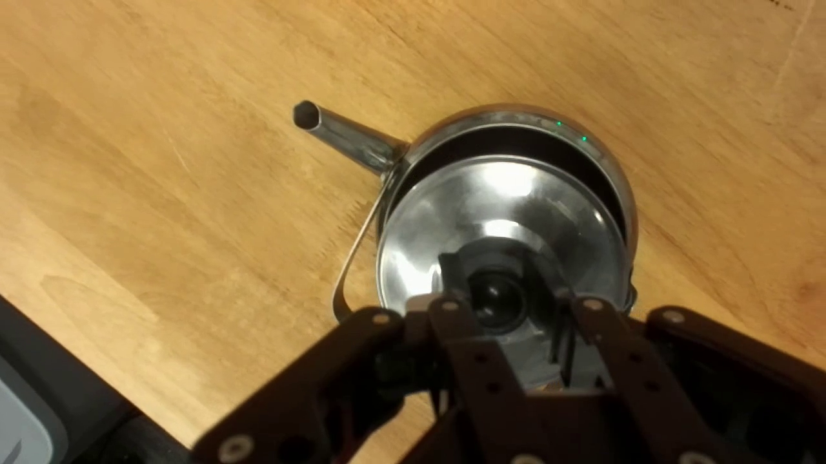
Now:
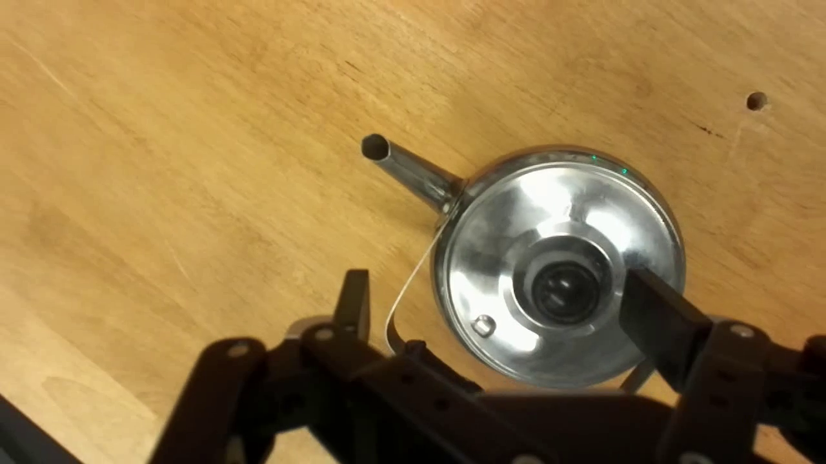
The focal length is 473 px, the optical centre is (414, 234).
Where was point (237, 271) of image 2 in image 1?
[241, 164]
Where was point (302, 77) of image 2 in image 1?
out of view
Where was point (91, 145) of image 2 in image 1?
[81, 22]
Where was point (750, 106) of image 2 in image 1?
out of view
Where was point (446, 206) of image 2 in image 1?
moved
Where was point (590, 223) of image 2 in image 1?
moved
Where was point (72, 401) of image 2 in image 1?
[72, 301]
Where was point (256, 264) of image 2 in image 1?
[261, 156]
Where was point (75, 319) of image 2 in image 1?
[72, 215]
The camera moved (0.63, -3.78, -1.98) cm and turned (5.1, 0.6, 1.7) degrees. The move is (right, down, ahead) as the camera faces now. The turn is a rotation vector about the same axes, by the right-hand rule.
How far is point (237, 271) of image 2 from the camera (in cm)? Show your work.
Same point in image 1: (241, 164)
Lens distortion: small
Corrected for the turn = (241, 164) rotated by (-5.1, -0.6, -1.7) degrees = (236, 212)
Shift in y = 212 - 271 = -59 px
Pixels from centre = 212 - 234 = -22 px
Depth = (focal length * move down - pixels from centre * move ahead) / shift = (473 * (-3.78) - (-22) * (-1.98)) / (-59) = (-1787.94 - 43.56) / (-59) = -1831.5 / (-59) = 31.0 cm
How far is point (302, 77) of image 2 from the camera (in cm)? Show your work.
Same point in image 1: out of view, so can't triangulate
Estimated depth ≈ 28.3 cm
